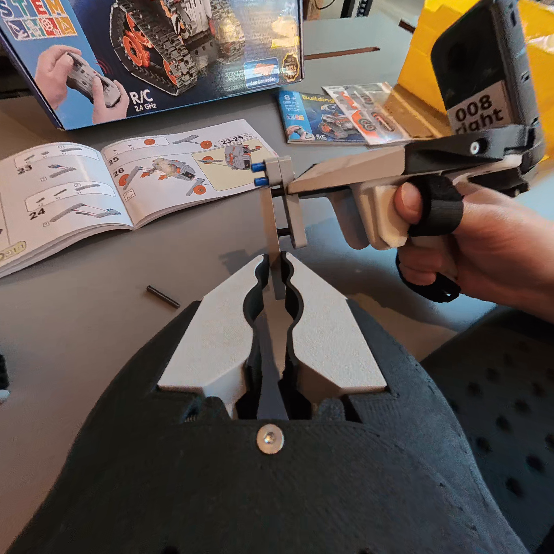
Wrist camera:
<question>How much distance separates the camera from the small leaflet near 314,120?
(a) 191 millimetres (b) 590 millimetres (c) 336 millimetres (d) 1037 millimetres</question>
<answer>(c)</answer>
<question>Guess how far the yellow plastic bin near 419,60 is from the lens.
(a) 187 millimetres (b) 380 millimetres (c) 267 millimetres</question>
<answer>(b)</answer>
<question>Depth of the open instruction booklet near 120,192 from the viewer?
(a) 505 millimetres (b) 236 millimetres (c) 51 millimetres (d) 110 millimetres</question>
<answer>(b)</answer>
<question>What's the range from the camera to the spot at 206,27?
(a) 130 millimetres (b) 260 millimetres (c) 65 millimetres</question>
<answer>(b)</answer>
